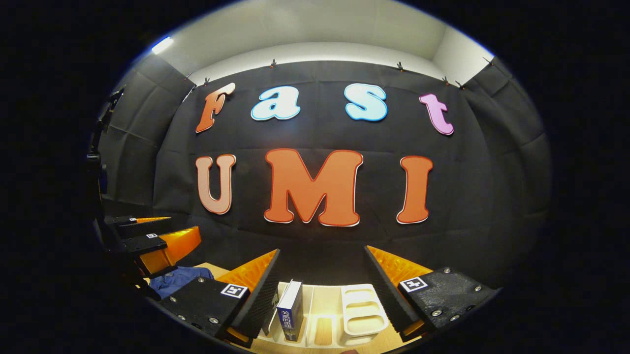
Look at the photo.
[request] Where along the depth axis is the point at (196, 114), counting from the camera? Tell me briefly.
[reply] 0.617m from the camera.
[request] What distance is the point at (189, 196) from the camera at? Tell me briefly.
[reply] Depth: 0.602m.
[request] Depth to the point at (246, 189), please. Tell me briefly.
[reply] 0.562m.
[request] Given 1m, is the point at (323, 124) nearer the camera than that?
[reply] yes
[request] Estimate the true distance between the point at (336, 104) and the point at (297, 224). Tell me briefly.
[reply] Roughly 0.534m.
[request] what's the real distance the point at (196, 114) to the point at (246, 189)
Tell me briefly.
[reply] approx 0.633m
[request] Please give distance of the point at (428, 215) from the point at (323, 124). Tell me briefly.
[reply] Best guess: 0.564m.
